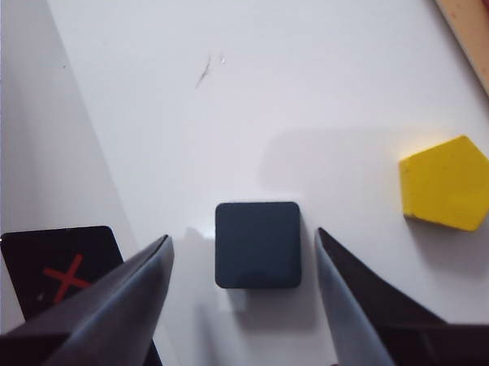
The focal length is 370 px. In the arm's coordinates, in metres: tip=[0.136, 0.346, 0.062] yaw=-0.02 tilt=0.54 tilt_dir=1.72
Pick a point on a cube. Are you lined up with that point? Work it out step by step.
Cube: pixel (257, 244)
Going straight down, the gripper lands at: (242, 242)
Error right in the image ≈ 0.005 m
Error up in the image ≈ -0.001 m
Image right, in the arm's axes = (cos(yaw), sin(yaw)) = (cos(-0.02), sin(-0.02)) = (1.000, -0.020)
Image up, in the arm's axes = (-sin(yaw), cos(yaw)) = (0.020, 1.000)
Move = error right × image right + error up × image up = 0.005 × (1.000, -0.020) + (-0.001) × (0.020, 1.000) = (0.005, -0.001) m
Goal = tip + move = (0.136, 0.346) + (0.005, -0.001) = (0.141, 0.345) m
Distance to move = √(0.005² + (-0.001)²) = 0.005 m
Lined up (within 0.02 m)? 0.005 < 0.02, so yes
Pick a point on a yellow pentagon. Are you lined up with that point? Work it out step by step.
Yellow pentagon: pixel (451, 183)
Going straight down, the gripper lands at: (242, 242)
Error right in the image ≈ 0.073 m
Error up in the image ≈ 0.026 m
Image right, in the arm's axes = (cos(yaw), sin(yaw)) = (cos(-0.02), sin(-0.02)) = (1.000, -0.020)
Image up, in the arm's axes = (-sin(yaw), cos(yaw)) = (0.020, 1.000)
Move = error right × image right + error up × image up = 0.073 × (1.000, -0.020) + 0.026 × (0.020, 1.000) = (0.074, 0.025) m
Goal = tip + move = (0.136, 0.346) + (0.074, 0.025) = (0.210, 0.371) m
Distance to move = √(0.074² + 0.025²) = 0.078 m
Lined up (within 0.02 m)? 0.078 ≥ 0.02, so no
